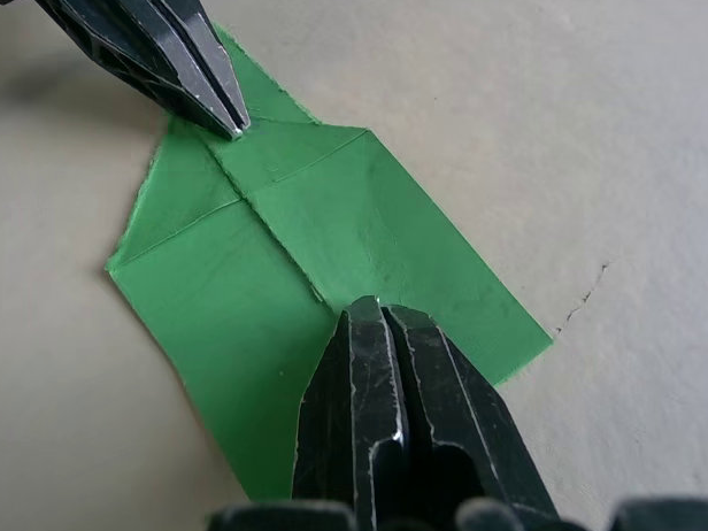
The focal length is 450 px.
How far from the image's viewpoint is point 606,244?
0.113 m

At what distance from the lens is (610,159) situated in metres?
0.124

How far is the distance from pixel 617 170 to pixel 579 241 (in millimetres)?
26

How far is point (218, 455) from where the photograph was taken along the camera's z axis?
9.1cm

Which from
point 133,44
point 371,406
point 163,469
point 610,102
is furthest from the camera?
point 610,102

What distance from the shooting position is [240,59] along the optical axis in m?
0.141

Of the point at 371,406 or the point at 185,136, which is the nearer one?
the point at 371,406

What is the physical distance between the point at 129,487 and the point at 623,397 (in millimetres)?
104

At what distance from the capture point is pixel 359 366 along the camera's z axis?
6.9 centimetres

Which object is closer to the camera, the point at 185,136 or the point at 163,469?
the point at 163,469

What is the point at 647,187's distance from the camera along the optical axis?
0.392ft

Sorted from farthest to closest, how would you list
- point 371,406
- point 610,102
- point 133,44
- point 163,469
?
point 610,102, point 133,44, point 163,469, point 371,406

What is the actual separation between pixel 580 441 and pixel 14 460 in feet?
0.379

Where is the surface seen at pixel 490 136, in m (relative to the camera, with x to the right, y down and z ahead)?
(0.039, -0.037, 0.127)

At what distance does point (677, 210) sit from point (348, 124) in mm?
91

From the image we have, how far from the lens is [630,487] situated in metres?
0.089

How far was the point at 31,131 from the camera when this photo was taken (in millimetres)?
126

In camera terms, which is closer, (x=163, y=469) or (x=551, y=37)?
(x=163, y=469)

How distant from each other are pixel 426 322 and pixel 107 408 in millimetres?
70

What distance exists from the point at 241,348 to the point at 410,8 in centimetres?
12.3

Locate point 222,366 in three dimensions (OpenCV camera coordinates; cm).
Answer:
(-2.9, 2.2, 10.0)

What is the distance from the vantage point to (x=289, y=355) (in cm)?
10.1

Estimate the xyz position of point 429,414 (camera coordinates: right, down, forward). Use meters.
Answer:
(0.010, 0.020, 0.061)
